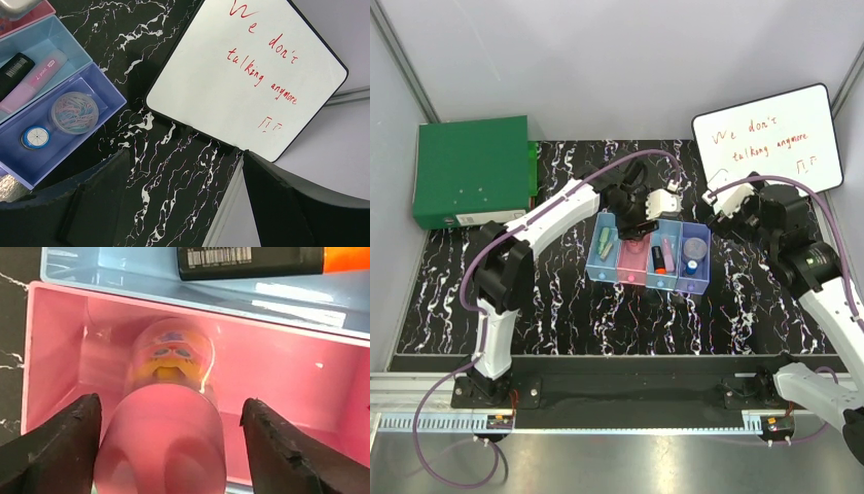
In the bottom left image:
left/right shift for the pink-capped tube seen at 161,472 = 0.3cm left
lateral gap from the fingertips to the pink bin seen at 356,405 = 9.7cm right
the pink bin seen at 356,405 forward offset from fingertips along the tool axis = 4.8cm
